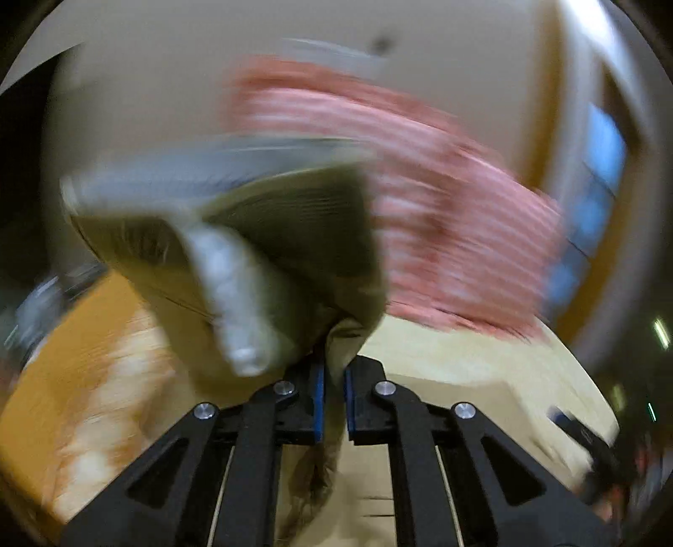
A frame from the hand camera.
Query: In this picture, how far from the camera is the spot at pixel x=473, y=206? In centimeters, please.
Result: ~55.9 centimeters
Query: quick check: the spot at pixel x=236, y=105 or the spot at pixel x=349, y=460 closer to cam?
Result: the spot at pixel x=349, y=460
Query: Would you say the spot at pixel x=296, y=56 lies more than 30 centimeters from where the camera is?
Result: yes
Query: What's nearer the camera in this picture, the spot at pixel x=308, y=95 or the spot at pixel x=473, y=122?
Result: the spot at pixel x=308, y=95
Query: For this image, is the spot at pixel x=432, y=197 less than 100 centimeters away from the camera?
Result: yes
